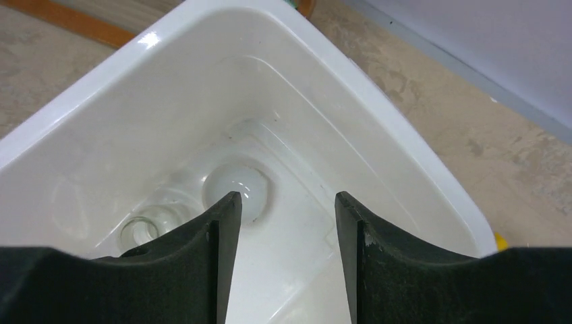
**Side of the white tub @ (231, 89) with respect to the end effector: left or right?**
left

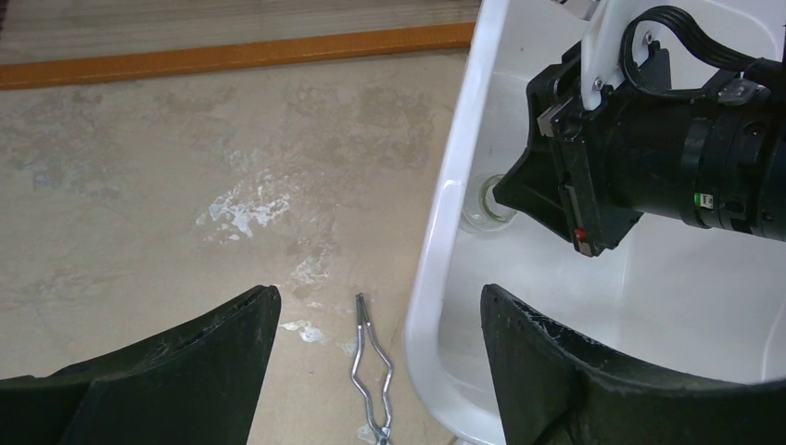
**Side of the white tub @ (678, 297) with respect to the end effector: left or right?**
right

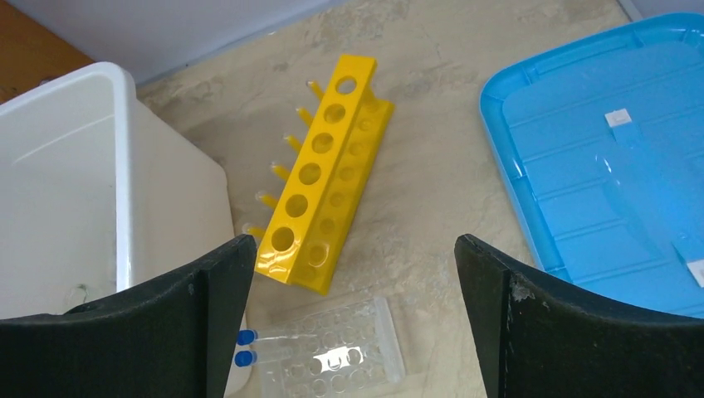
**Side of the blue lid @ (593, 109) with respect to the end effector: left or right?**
right

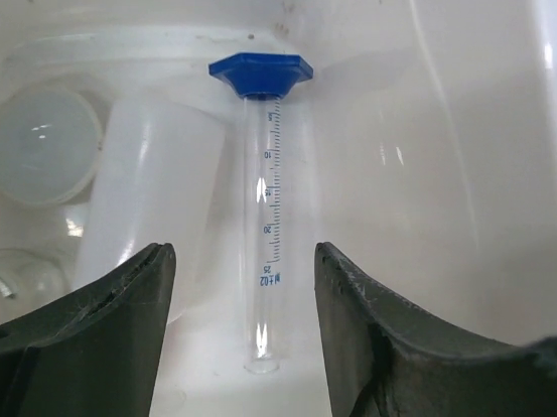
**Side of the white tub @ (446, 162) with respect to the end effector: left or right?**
right

